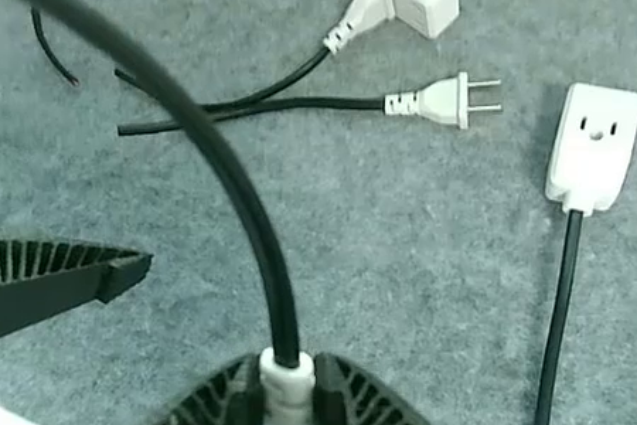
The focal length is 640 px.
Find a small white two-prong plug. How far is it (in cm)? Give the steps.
Location: (445, 104)
Edge pixels: (437, 80), (451, 124)
Span in the image = √((451 − 437)² + (124 − 80)²) = 46 px
Actual span ≈ 2.1 cm
Distance = focal length × actual span ÷ span in the image = 640 × 2.1 ÷ 46 = 29.2 cm
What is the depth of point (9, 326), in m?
0.15
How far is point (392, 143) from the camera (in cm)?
29.4
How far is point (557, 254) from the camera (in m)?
0.27
